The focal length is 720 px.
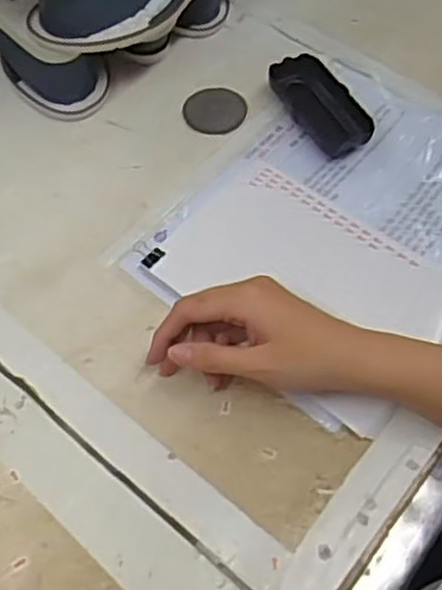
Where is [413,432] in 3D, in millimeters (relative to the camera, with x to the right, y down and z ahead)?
(131, 93, 504)

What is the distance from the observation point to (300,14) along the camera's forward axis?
72.9 centimetres

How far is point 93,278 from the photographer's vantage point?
559mm

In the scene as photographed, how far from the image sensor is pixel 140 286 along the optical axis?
558 millimetres

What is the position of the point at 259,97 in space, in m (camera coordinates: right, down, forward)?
(0.036, -0.182, 0.661)

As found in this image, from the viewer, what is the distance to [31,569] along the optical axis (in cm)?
45.5

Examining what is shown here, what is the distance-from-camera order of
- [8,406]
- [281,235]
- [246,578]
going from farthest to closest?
[281,235] → [8,406] → [246,578]

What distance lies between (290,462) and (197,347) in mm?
100

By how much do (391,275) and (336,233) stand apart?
0.178 feet

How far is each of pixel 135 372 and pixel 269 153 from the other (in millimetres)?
233

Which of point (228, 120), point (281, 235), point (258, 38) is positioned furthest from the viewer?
point (258, 38)

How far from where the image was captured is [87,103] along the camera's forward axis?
0.646 meters

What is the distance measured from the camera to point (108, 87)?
65.2cm

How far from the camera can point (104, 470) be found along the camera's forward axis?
0.485 meters

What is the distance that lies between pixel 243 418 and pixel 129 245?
0.545 feet

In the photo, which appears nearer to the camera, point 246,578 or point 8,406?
point 246,578

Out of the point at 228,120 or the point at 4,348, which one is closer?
the point at 4,348

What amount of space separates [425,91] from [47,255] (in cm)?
37.8

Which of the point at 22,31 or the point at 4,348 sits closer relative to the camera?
the point at 4,348

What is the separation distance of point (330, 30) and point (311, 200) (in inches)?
8.58

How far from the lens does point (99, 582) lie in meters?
0.455

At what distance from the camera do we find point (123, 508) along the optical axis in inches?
18.62

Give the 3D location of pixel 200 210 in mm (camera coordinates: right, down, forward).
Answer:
(-17, -70, 589)
